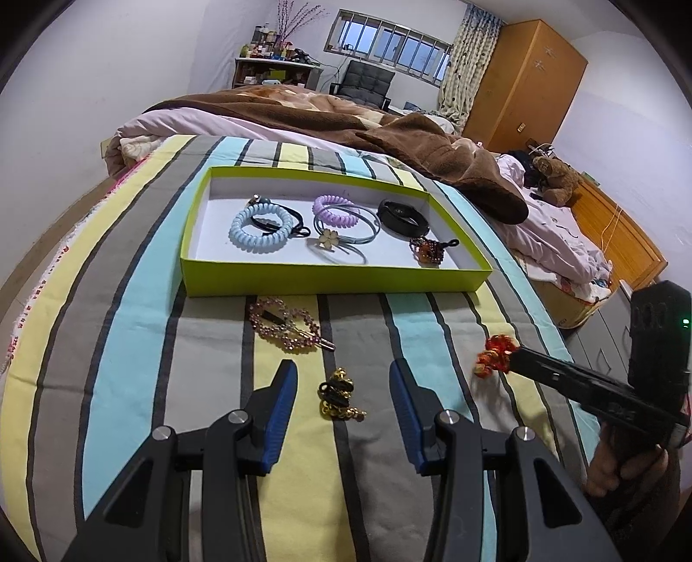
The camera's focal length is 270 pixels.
[request] How much larger is the depth of the point at (x=223, y=97) than that of the lime-green box at pixel (x=338, y=282), in cm? Write numbers in words.
[reply] thirty-eight centimetres
[request] The striped bedspread at pixel (x=143, y=311) is less than 7.6 centimetres from camera, true? True or false?
[reply] false
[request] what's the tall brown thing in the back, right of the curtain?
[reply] a wooden wardrobe
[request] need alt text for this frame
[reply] Robot grippers over a striped cloth with hair accessories scattered around and inside a shallow tray.
[request] How far is the point at (x=264, y=197) from me, looking through this camera, in cm? Write numbers in words.
[reply] twenty-six centimetres
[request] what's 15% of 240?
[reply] 36
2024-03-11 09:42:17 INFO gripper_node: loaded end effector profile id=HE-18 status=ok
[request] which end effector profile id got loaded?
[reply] HE-18
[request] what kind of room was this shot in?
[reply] It looks like a bedroom, with bedding, a wardrobe and a desk by the window.
[request] How much larger is the depth of the pink rhinestone hair clip at pixel (x=287, y=325) than that of the point at (x=190, y=384), in cm? Write numbers in words.
[reply] four centimetres
